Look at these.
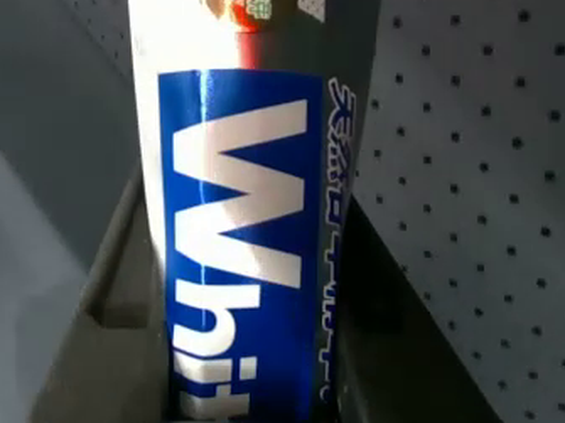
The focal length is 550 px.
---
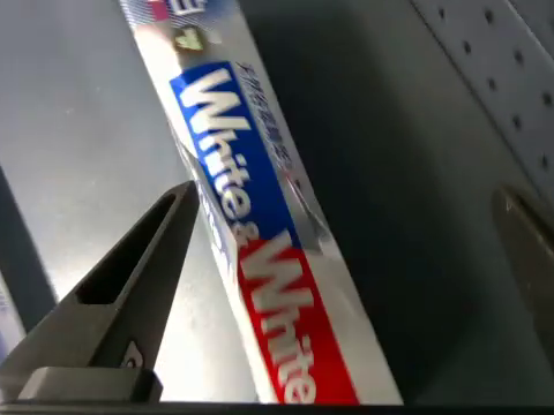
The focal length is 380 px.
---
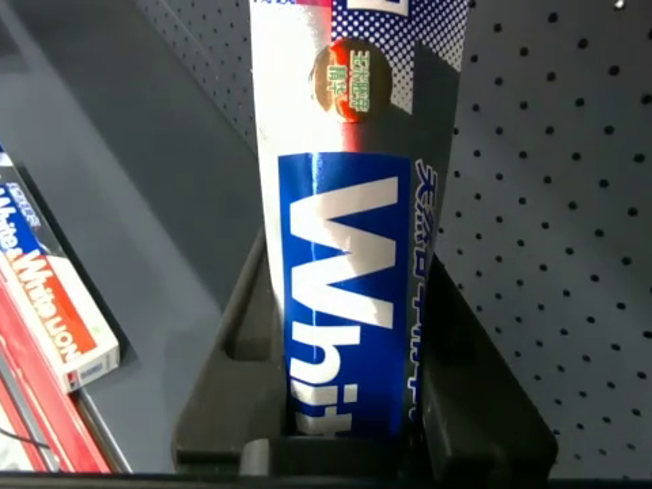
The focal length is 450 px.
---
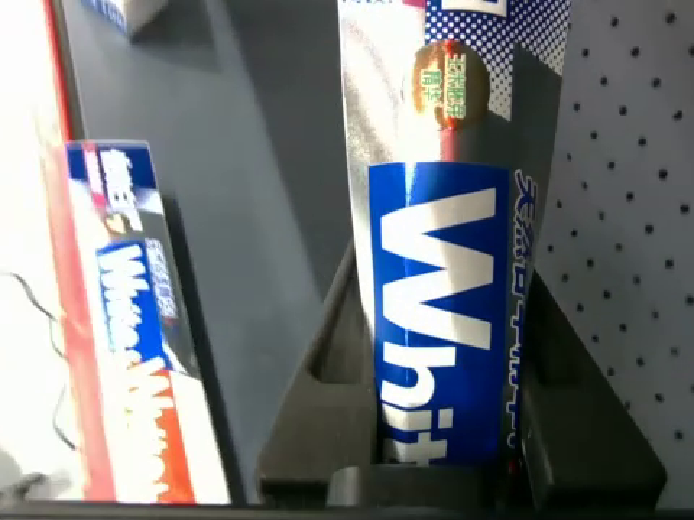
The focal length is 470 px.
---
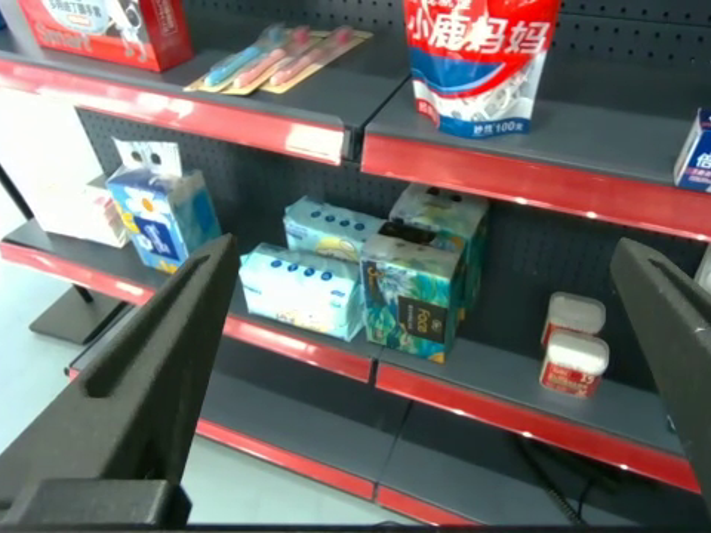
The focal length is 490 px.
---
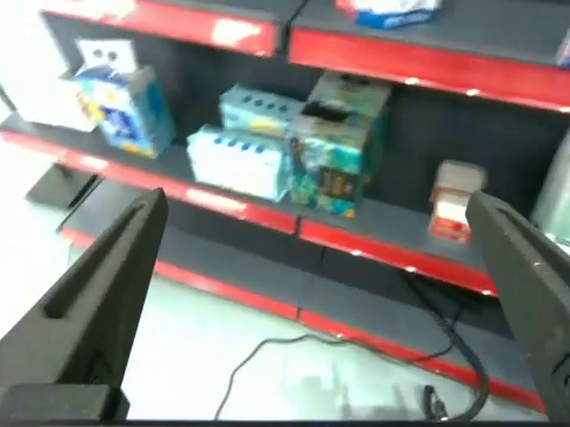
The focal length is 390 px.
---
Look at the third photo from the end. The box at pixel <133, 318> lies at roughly 25.9 cm from the camera.
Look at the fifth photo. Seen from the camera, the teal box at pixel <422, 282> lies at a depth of 64.9 cm.
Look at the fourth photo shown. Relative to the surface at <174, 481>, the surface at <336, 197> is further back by 19.4 cm.
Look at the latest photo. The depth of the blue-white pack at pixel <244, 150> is 76.2 cm.
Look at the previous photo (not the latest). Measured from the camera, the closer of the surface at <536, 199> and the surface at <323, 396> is the surface at <536, 199>.
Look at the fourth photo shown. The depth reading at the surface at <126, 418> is 23.7 cm.
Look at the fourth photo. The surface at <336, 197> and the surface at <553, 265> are 19.7 cm apart.
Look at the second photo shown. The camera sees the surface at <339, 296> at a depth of 13.2 cm.
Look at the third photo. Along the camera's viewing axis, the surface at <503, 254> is 41.1 cm out.
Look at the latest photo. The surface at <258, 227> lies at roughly 118.2 cm from the camera.
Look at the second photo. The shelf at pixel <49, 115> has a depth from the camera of 21.6 cm.
